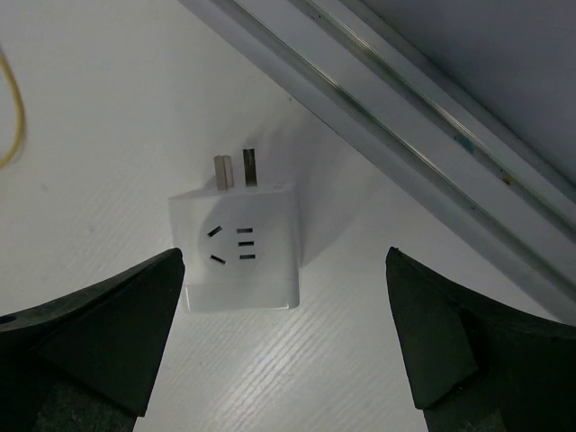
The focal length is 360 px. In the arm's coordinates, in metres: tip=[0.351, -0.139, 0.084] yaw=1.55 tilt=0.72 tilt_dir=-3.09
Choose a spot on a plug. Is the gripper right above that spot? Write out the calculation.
Plug: pixel (235, 233)
Where the gripper would land: (286, 247)
Error right in the picture ≈ -0.024 m
Error up in the picture ≈ 0.006 m
Picture right, in the arm's axes = (cos(yaw), sin(yaw)) = (cos(1.55), sin(1.55)) = (0.021, 1.000)
Picture up, in the arm's axes = (-sin(yaw), cos(yaw)) = (-1.000, 0.021)
Move = error right × picture right + error up × picture up = -0.024 × (0.021, 1.000) + 0.006 × (-1.000, 0.021) = (-0.007, -0.024) m
Goal = tip + move = (0.351, -0.139) + (-0.007, -0.024) = (0.344, -0.163) m
Length of the move = √((-0.007)² + (-0.024)²) = 0.025 m
Lined up (within 0.02 m)? 0.025 ≥ 0.02, so no
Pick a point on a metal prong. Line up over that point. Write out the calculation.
Metal prong: pixel (248, 153)
Where the gripper would land: (286, 247)
Error right in the picture ≈ -0.029 m
Error up in the picture ≈ 0.043 m
Picture right, in the arm's axes = (cos(yaw), sin(yaw)) = (cos(1.55), sin(1.55)) = (0.021, 1.000)
Picture up, in the arm's axes = (-sin(yaw), cos(yaw)) = (-1.000, 0.021)
Move = error right × picture right + error up × picture up = -0.029 × (0.021, 1.000) + 0.043 × (-1.000, 0.021) = (-0.044, -0.028) m
Goal = tip + move = (0.351, -0.139) + (-0.044, -0.028) = (0.307, -0.167) m
Length of the move = √((-0.044)² + (-0.028)²) = 0.052 m
Lined up already (within 0.02 m)? 0.052 ≥ 0.02, so no
